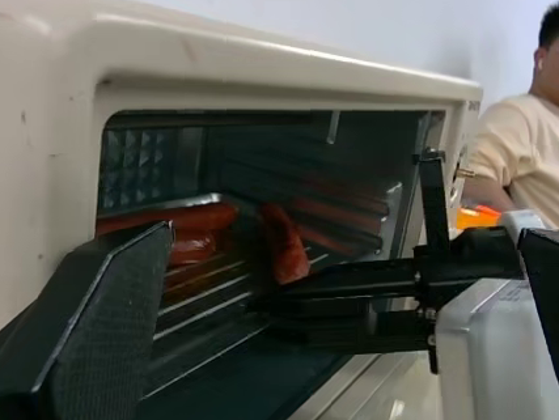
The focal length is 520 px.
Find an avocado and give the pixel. Avocado not visible.
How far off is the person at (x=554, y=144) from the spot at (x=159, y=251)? 1.156 m.
